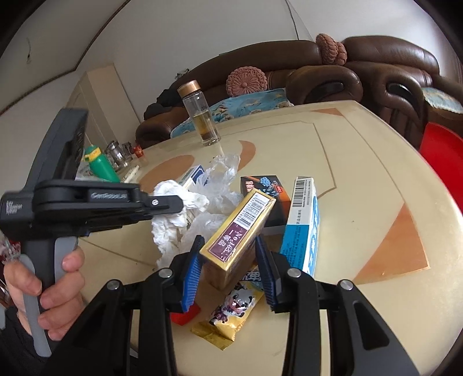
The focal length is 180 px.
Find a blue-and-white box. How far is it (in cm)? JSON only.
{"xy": [299, 247], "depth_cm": 10.6}
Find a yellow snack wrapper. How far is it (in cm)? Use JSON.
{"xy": [229, 316], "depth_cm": 11.5}
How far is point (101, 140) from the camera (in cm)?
221.2
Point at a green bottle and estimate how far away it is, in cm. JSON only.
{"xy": [100, 166], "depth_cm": 54.1}
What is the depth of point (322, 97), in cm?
82.0
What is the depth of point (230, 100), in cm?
126.1
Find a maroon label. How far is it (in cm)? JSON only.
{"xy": [224, 247], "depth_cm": 10.9}
